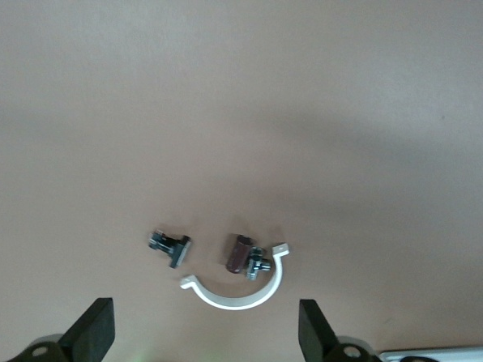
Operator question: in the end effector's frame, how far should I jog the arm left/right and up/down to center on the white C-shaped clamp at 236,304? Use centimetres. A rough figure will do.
The gripper should go 3 centimetres right and 17 centimetres down.
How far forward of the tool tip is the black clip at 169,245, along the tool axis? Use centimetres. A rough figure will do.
Around 36 centimetres forward.
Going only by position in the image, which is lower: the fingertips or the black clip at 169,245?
The fingertips are lower in the image.
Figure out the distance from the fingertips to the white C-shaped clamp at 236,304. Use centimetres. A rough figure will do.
The gap is 44 centimetres.
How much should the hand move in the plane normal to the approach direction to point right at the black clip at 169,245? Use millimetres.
In the end effector's frame, pointing the fingers straight at the black clip at 169,245 calls for a shift of 86 millimetres left and 51 millimetres down.
